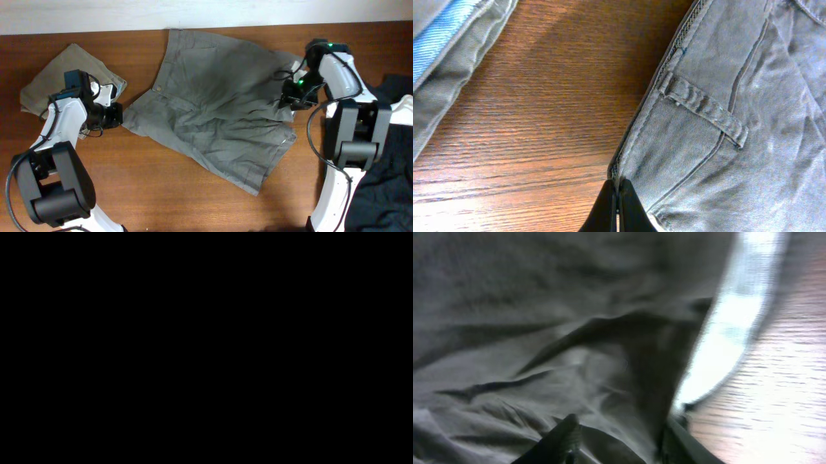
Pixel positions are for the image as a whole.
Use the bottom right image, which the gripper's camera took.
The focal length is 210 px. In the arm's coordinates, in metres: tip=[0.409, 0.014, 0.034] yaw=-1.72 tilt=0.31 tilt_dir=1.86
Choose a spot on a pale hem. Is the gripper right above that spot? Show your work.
Pale hem: pixel (736, 328)
Going straight down, the gripper lands at: (635, 371)
Error right in the image: about 0.047 m
Error up in the image: about 0.034 m
Image right, in the arm's axes = (cos(yaw), sin(yaw)) = (cos(-1.72), sin(-1.72)) = (-0.149, -0.989)
Image up, in the arm's axes = (-sin(yaw), cos(yaw)) = (0.989, -0.149)
Move = error right * image right + error up * image up = 0.047 * (-0.149, -0.989) + 0.034 * (0.989, -0.149) = (0.027, -0.052) m
Target = tip + move = (0.409, 0.014) + (0.027, -0.052) = (0.436, -0.038) m
Length of the move = sqrt(0.027^2 + (-0.052)^2) = 0.059 m
Lined up (within 0.02 m)? 0.059 >= 0.02, so no
